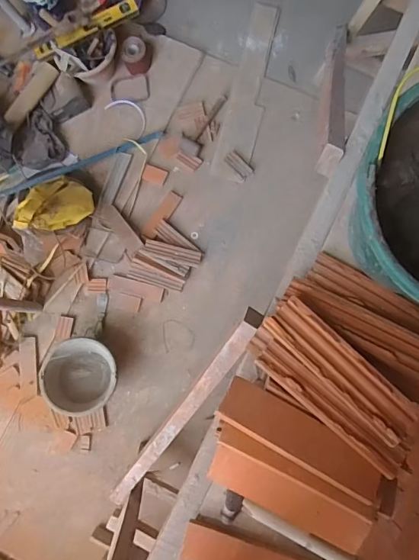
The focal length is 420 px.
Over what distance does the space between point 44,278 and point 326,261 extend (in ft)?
4.389

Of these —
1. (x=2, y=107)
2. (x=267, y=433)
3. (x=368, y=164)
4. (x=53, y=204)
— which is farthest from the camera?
(x=2, y=107)

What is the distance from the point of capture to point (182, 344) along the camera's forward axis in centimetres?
171.8

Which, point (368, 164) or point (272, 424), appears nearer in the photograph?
point (368, 164)

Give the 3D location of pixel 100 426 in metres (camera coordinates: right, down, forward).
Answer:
(-0.434, 0.583, 1.691)

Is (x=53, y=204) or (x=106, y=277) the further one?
(x=106, y=277)

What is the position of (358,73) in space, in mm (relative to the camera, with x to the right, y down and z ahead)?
(502, -695, 1427)

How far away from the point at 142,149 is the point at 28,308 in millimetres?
803

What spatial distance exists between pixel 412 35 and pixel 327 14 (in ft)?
4.155

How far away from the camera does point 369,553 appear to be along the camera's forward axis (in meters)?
1.076

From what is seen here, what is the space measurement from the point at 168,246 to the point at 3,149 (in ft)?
2.485

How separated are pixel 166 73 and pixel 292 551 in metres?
1.747

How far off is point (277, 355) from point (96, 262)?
1.274m

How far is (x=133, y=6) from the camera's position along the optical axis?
165.4 cm

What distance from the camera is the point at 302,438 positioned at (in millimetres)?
608

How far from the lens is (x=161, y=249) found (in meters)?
1.719

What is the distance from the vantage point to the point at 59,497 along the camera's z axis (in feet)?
5.523

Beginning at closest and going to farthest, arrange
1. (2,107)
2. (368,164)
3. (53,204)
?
(368,164) → (53,204) → (2,107)

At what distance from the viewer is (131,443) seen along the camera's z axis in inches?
66.86

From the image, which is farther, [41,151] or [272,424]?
[41,151]

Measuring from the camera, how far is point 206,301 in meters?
1.720

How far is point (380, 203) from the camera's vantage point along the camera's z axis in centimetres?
59.0

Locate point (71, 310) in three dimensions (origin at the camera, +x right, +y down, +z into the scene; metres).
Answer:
(-0.564, 0.123, 1.735)
